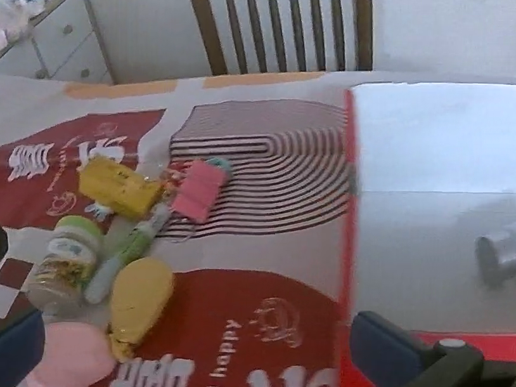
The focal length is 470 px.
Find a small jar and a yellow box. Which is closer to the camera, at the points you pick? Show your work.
Small jar: pixel (67, 264), depth ≈ 37.0 cm
Yellow box: pixel (118, 188), depth ≈ 42.6 cm
Comparison: 37.0 < 42.6
Closer: small jar
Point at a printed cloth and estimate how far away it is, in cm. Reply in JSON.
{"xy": [248, 311], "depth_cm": 34.1}
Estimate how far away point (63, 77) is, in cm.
112.3
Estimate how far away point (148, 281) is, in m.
0.368
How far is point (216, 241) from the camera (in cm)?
40.0
